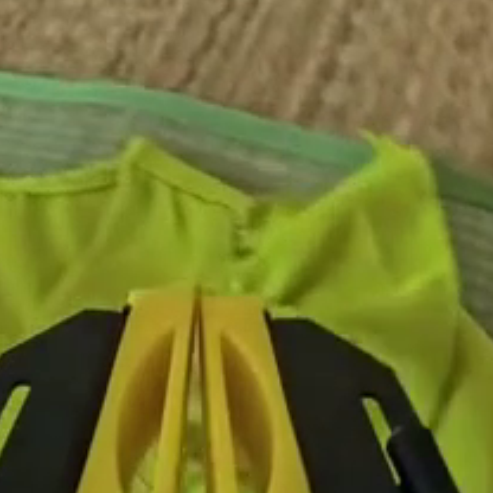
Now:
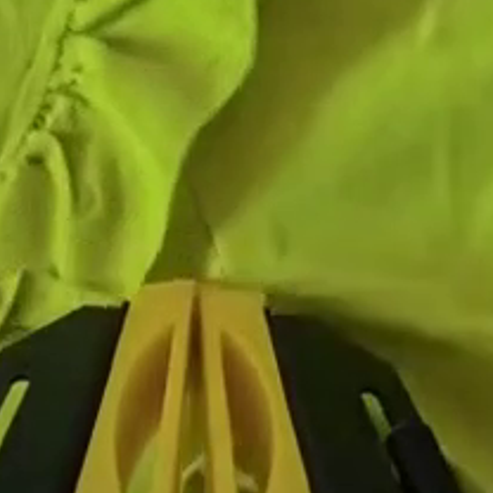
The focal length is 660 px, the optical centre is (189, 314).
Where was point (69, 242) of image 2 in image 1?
out of view
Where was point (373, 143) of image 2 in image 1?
out of view
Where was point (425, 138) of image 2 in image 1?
out of view
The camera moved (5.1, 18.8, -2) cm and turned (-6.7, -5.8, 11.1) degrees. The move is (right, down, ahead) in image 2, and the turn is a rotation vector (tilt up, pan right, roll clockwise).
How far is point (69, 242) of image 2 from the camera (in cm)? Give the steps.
Same point in image 1: out of view, so can't triangulate
Depth by eye ≈ 22.1 cm
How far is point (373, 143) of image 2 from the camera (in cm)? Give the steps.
Same point in image 1: out of view, so can't triangulate
Depth by eye ≈ 19.0 cm
